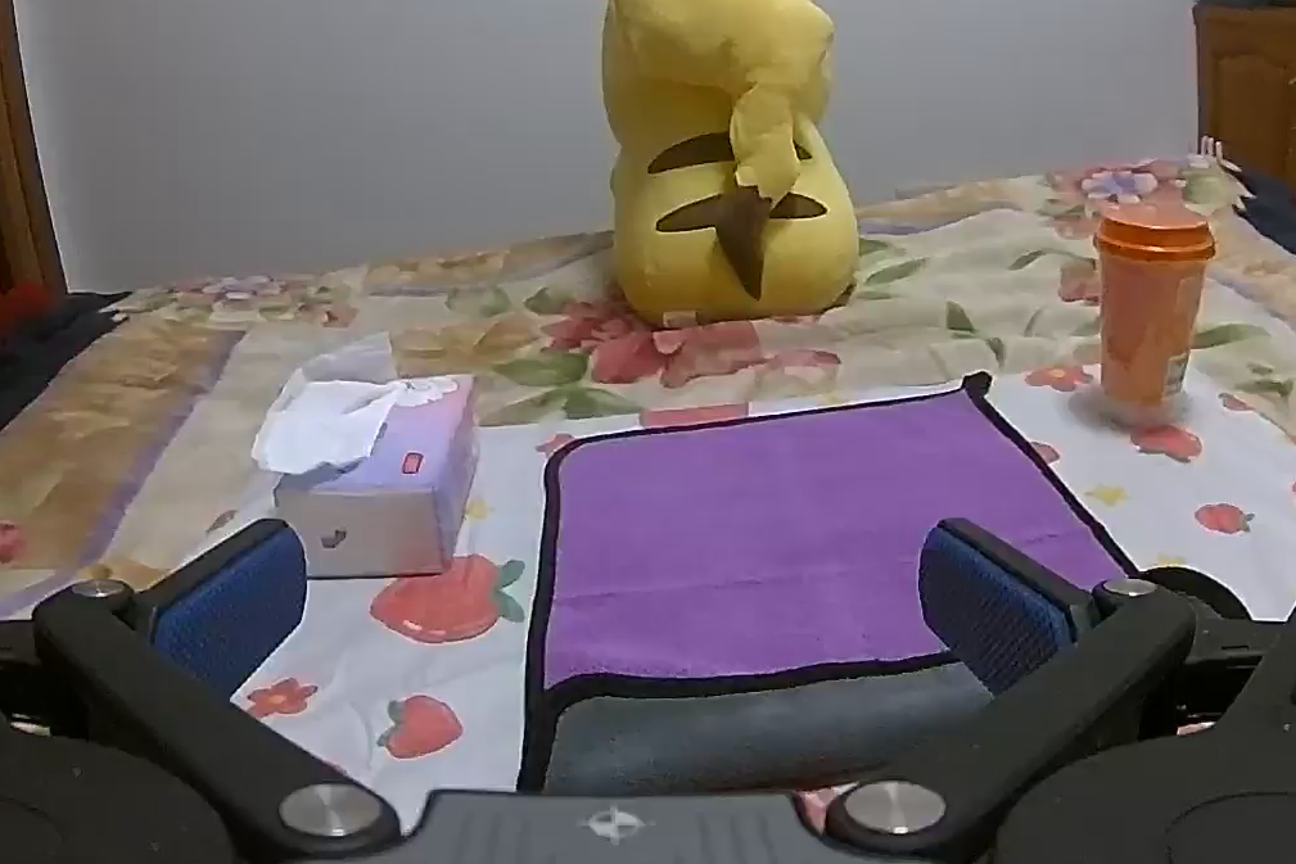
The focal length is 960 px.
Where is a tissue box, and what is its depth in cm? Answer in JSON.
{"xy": [385, 516], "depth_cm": 49.4}
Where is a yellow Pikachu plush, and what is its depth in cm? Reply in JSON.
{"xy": [735, 209], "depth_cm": 83.8}
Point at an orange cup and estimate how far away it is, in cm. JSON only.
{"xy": [1156, 249], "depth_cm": 53.1}
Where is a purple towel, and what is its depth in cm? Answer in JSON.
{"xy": [763, 544], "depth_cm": 50.0}
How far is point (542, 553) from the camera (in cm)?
51.4
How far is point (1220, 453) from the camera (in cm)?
52.1
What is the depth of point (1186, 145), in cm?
195.0
